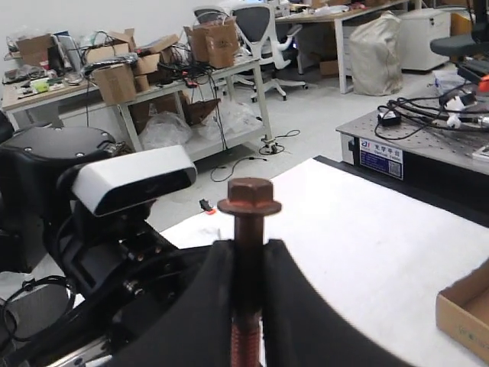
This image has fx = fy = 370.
Along the camera's viewing axis, the copper bolt near column 250, row 202 is 0.11 metres out.
The box near column 114, row 80 and the copper bolt near column 250, row 202 sit about 2.39 metres from each other.
To fit around the box near column 114, row 80, the fingers should spread 0.22 metres.
From the lens, the box near column 114, row 80 is about 2.29 metres away.
